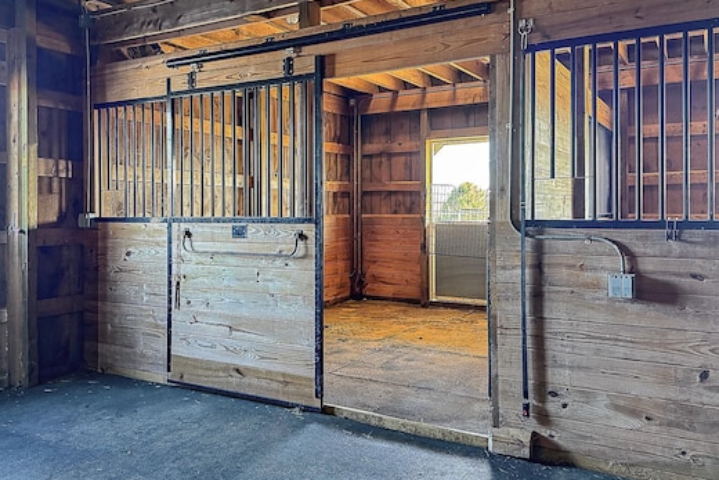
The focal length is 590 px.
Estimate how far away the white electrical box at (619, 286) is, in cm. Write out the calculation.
Edges: (607, 286), (634, 286)
Real size: about 11.7 cm
Size in pixels = 634 - 607 = 27 px
Depth = focal length * real size / size in pixels = 590 * 11.7 / 27 = 255.7 cm
